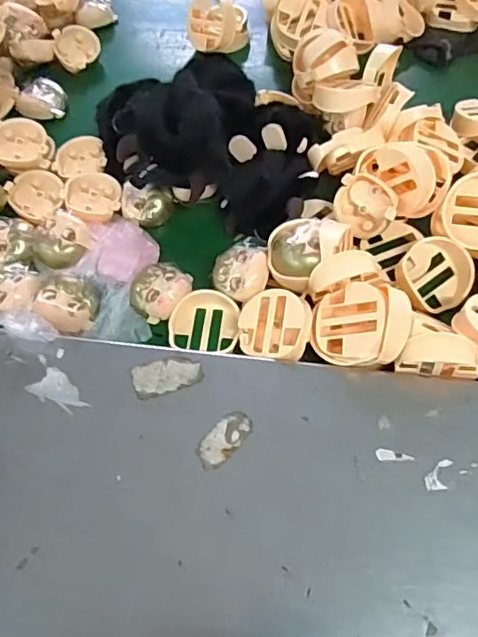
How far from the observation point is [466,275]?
42.4 centimetres

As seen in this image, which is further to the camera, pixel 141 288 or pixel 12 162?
pixel 12 162

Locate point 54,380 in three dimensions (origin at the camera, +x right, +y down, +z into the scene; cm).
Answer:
(-13.0, 4.4, 38.8)

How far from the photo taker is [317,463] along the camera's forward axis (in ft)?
1.159

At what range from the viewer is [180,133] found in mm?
438

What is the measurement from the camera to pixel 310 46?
494 mm

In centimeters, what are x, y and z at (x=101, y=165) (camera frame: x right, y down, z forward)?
(-12.5, -14.0, 49.8)

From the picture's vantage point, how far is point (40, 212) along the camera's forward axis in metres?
0.485

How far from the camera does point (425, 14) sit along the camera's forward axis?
0.575 m

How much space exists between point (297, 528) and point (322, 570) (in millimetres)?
27

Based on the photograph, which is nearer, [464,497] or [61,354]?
[464,497]

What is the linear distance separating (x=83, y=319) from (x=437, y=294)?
0.919 feet

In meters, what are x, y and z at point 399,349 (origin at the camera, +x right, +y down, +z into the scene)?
(0.108, 0.021, 0.370)

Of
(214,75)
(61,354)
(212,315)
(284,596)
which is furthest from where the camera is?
(214,75)

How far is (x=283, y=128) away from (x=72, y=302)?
230 mm

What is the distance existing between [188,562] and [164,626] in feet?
0.116

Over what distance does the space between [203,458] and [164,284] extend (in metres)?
0.142

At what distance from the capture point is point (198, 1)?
57.5 cm

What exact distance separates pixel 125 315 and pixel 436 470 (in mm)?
250

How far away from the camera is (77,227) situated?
1.485ft

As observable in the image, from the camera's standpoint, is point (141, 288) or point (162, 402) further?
point (141, 288)

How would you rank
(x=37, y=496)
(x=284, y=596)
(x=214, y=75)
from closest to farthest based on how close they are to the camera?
(x=284, y=596) < (x=37, y=496) < (x=214, y=75)

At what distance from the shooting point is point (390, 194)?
41.8cm
